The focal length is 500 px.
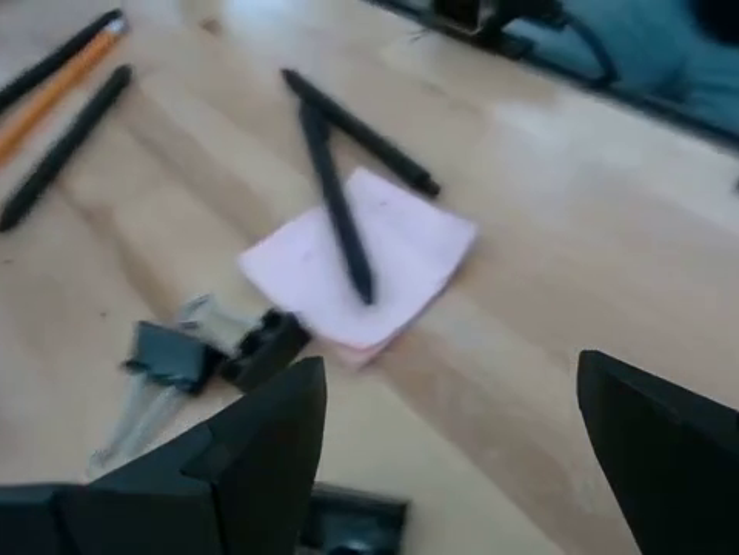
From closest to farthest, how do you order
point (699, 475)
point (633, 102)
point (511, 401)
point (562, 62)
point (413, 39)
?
point (699, 475)
point (511, 401)
point (633, 102)
point (562, 62)
point (413, 39)

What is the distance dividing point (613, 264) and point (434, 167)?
93 millimetres

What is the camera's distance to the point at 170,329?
18.7cm

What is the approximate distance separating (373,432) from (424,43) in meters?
0.243

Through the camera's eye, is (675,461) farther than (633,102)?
No

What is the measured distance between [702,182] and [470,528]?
171mm

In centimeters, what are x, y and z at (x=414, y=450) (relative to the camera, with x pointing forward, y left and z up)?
(15.7, -1.5, -5.5)

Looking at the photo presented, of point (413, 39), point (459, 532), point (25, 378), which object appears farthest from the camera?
point (413, 39)

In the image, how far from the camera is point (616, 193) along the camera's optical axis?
207 mm

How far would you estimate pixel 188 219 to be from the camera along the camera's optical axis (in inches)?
9.51

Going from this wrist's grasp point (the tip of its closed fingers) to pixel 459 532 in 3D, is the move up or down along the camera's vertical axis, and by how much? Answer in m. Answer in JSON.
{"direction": "down", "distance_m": 0.053}

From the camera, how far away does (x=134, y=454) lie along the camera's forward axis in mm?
173

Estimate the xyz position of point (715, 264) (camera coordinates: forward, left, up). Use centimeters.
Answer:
(17.8, -13.0, 0.5)

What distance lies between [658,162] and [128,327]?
0.777 feet

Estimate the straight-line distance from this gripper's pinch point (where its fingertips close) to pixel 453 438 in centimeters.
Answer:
5.8

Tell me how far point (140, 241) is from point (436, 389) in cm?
15.6

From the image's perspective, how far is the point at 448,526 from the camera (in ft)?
0.465

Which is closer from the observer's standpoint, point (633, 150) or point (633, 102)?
point (633, 150)

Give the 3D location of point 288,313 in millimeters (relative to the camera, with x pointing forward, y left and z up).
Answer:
(185, 29, -13)

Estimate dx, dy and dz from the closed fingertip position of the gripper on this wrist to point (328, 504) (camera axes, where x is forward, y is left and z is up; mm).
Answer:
(38, 29, -47)

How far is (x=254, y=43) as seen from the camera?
1.107 feet

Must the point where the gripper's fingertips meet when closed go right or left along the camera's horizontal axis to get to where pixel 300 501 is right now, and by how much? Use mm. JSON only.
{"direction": "left", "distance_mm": 29}

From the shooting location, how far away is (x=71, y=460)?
176 mm

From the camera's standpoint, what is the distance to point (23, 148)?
0.302 meters

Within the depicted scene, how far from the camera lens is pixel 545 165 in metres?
0.224

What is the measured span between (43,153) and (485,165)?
0.250m

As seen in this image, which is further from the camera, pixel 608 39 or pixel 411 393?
pixel 608 39
